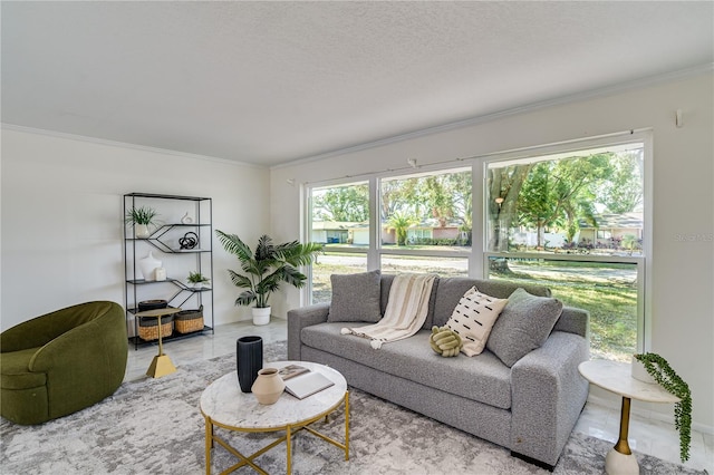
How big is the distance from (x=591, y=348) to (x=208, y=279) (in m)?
4.44

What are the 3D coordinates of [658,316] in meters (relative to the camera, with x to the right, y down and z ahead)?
(2.11, 0.55, 2.45)

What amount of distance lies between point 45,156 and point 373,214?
3566mm

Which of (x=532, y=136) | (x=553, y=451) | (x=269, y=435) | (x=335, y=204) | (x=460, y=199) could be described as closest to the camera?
(x=553, y=451)

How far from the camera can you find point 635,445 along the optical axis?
2.14 metres

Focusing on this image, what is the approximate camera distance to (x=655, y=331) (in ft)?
8.05

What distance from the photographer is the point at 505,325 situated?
2350mm

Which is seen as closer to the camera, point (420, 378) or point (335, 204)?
point (420, 378)

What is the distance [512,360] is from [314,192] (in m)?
3.64

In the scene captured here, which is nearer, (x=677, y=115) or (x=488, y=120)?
(x=677, y=115)

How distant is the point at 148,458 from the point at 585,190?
3551mm

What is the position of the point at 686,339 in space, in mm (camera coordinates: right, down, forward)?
(2212, 685, 2346)

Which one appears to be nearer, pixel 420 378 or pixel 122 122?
pixel 420 378

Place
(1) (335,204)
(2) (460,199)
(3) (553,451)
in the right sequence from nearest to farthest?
(3) (553,451)
(2) (460,199)
(1) (335,204)

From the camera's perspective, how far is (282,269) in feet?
16.1

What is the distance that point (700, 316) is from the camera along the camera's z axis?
2.30 meters

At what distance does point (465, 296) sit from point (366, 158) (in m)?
2.21

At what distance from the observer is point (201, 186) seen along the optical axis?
15.9 feet

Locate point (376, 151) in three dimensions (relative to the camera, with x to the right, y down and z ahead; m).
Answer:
(0.23, -1.04, 4.19)

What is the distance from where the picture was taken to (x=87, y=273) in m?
3.92

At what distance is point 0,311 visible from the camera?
11.2ft

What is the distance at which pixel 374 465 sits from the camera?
75.3 inches

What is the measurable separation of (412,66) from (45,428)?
337cm
